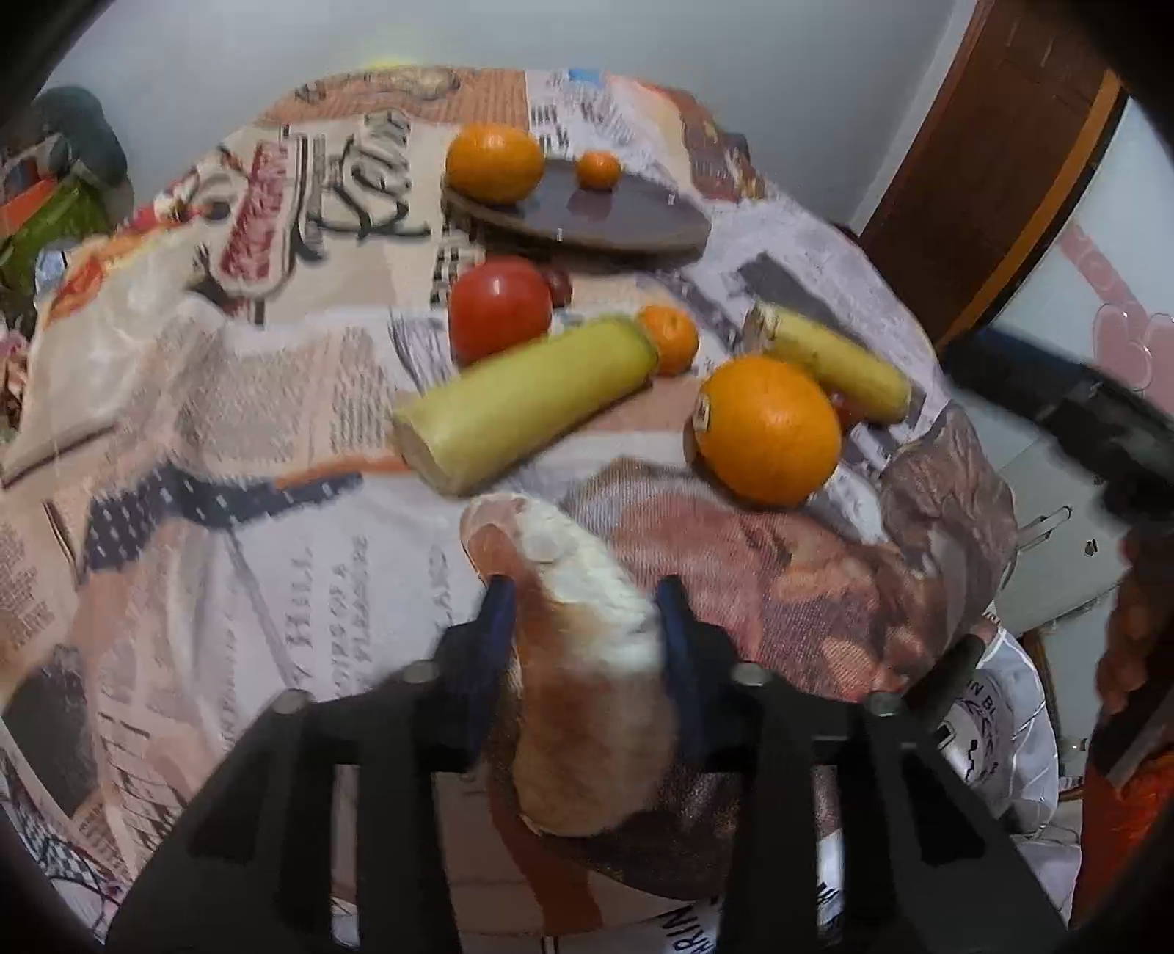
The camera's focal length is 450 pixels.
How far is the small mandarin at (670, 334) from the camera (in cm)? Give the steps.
True size ≈ 3.4 cm
Edges: (659, 304), (684, 373)
Size in pixels = √((684 − 659)² + (373 − 304)²) = 73 px
Distance = focal length × true size / size in pixels = 450 × 3.4 / 73 = 21.0 cm
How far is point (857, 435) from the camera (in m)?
0.230
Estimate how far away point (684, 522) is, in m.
0.159
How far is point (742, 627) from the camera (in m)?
0.132
